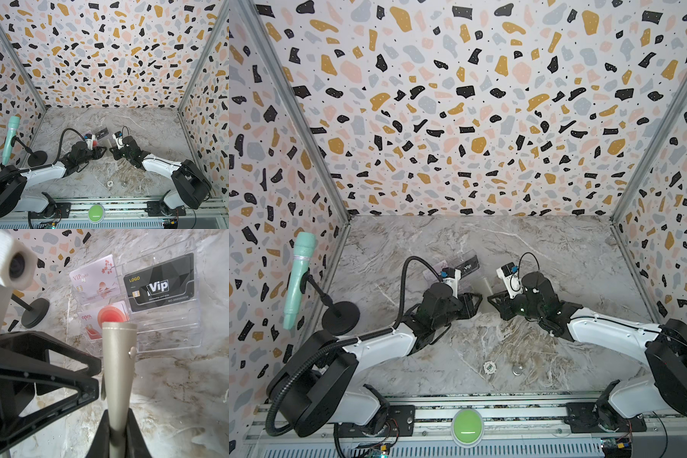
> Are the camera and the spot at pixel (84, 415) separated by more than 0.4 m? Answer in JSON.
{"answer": false}
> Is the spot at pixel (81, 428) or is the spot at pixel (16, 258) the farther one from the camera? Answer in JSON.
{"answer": "spot at pixel (81, 428)"}
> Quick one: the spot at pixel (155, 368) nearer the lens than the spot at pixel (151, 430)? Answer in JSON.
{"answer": false}
